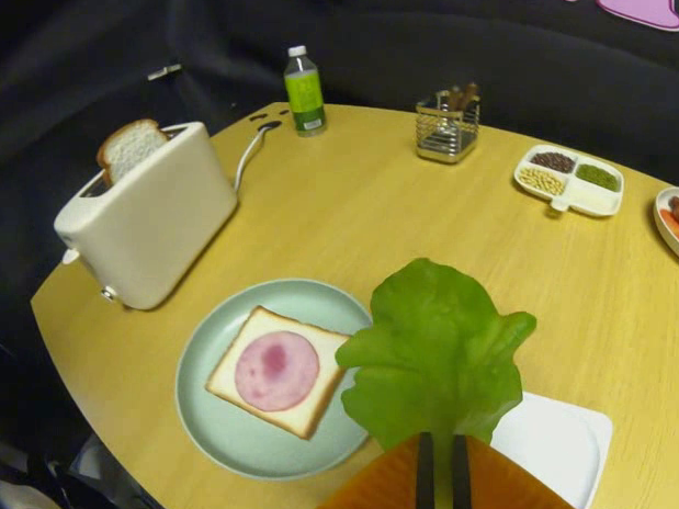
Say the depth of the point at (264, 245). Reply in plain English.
The camera is 46.0 cm from the point at (264, 245).
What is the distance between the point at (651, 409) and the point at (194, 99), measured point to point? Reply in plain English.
136.0 cm or so.
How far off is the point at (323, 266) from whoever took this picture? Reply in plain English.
40.8 cm or so.
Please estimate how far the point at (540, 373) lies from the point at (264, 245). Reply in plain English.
About 36.0 cm.
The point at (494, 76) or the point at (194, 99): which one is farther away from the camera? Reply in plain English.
Probably the point at (194, 99).
